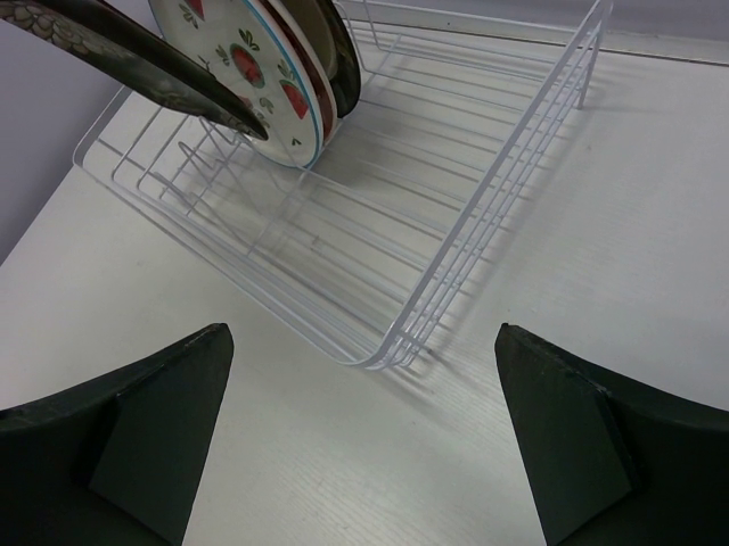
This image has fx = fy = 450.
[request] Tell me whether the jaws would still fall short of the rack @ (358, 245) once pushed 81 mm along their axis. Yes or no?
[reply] Yes
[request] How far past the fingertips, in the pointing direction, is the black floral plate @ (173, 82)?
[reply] Approximately 217 mm
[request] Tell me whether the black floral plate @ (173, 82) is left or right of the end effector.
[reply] Left
